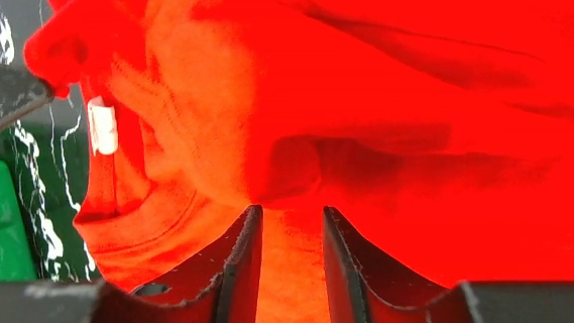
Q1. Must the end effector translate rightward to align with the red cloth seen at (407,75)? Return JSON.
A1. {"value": true}

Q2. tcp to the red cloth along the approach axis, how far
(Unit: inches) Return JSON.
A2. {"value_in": 0.8}

